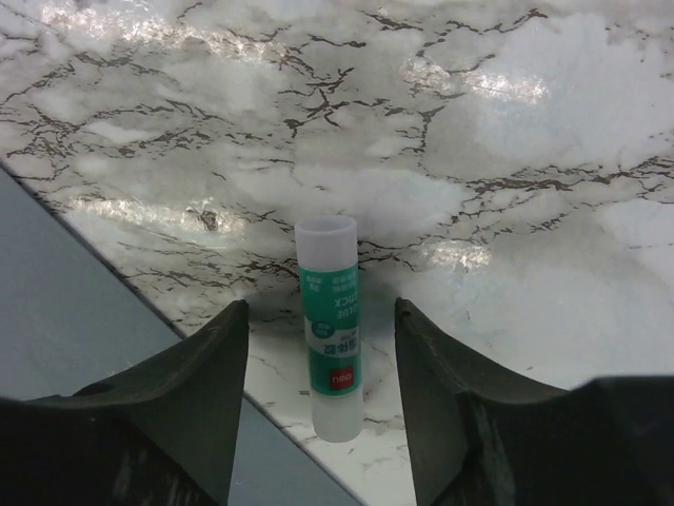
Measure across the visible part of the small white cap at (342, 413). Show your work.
Real span ≈ 1.9 cm
Edges: (312, 417), (362, 412)
Span in pixels = √((362 − 312)² + (417 − 412)²) = 50 px
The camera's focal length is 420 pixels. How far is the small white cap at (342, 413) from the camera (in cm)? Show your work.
Distance from the camera = focal length × real span ÷ span in pixels = 420 × 1.9 ÷ 50 = 16.0 cm
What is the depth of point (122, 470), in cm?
6.4
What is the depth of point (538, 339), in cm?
15.7
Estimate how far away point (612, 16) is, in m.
0.117
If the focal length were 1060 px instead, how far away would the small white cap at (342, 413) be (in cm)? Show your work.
Distance from the camera = focal length × real span ÷ span in pixels = 1060 × 1.9 ÷ 50 = 40.3 cm
